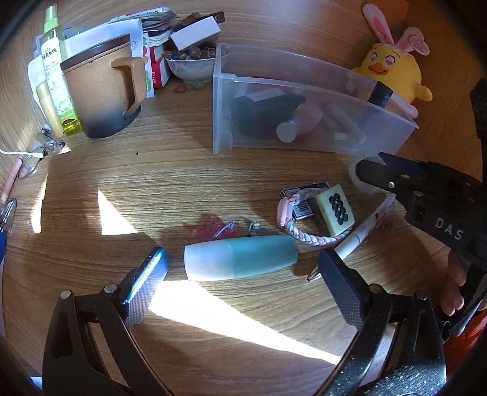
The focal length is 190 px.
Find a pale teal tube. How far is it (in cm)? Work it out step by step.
Pixel: (249, 256)
Edge pixels: (238, 237), (243, 277)
Apparent span = sqrt((243 - 238)^2 + (277 - 237)^2) = 40 px
Physical span: about 2.4 cm
Depth = focal length * physical span / apparent span = 190 * 2.4 / 40 = 11.4 cm
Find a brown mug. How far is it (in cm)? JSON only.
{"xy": [105, 80], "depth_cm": 12.2}
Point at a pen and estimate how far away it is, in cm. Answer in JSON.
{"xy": [374, 220], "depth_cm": 13.7}
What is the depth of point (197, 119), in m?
0.20
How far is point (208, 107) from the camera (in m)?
0.22
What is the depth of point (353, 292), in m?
0.07
